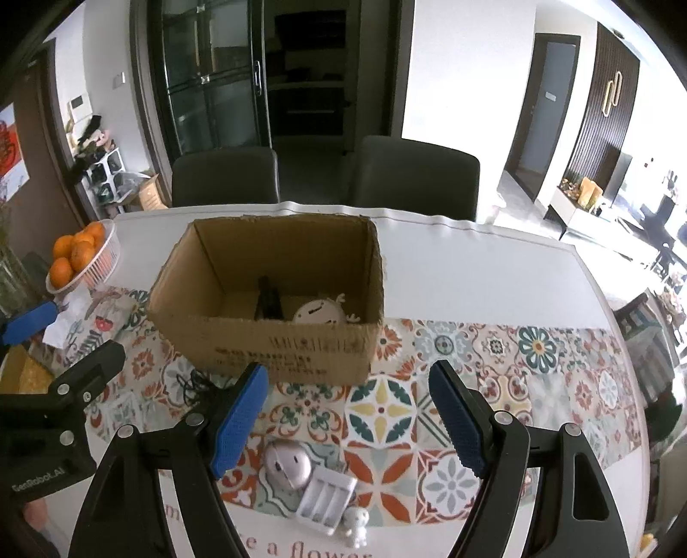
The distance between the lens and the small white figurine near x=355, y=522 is 19.7 centimetres.
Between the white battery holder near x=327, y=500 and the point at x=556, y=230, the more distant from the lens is the point at x=556, y=230.
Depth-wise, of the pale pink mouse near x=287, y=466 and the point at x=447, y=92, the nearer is the pale pink mouse near x=287, y=466.
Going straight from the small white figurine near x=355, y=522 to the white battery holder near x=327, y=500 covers 4.0 centimetres.
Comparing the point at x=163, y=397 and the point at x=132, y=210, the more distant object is the point at x=132, y=210.
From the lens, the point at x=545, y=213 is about 207.0 centimetres away.
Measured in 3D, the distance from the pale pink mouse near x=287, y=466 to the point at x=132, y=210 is 197.8 centimetres.
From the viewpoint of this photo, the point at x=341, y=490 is 22.9 centimetres away.
